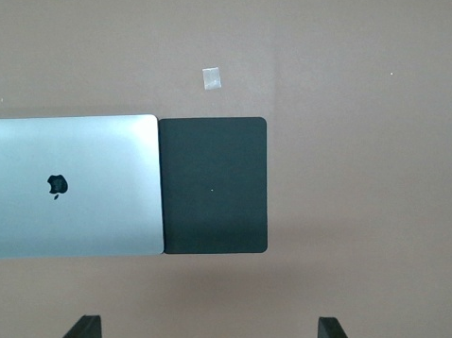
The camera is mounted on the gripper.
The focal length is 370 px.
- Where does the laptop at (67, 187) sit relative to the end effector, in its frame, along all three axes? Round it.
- left: 23 cm, up: 3 cm and forward: 37 cm
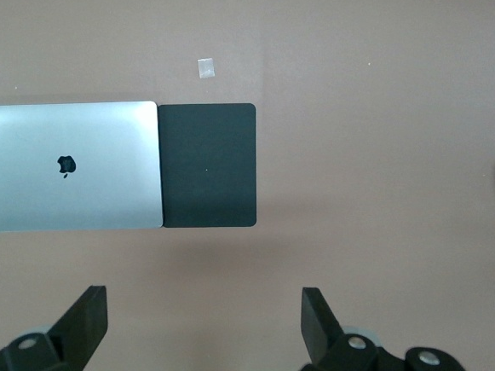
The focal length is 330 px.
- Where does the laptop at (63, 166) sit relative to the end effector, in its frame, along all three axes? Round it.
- left: 25 cm, up: 4 cm and forward: 37 cm
